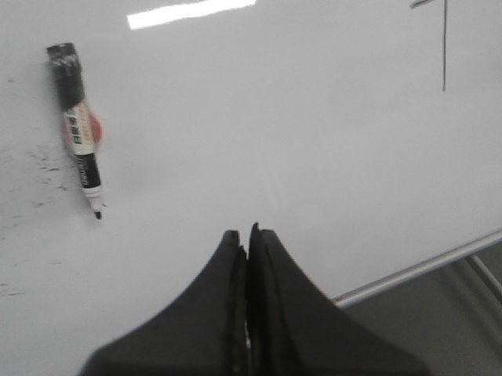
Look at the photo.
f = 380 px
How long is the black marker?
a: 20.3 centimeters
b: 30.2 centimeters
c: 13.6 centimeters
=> c: 13.6 centimeters
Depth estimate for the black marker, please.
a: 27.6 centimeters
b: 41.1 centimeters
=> a: 27.6 centimeters
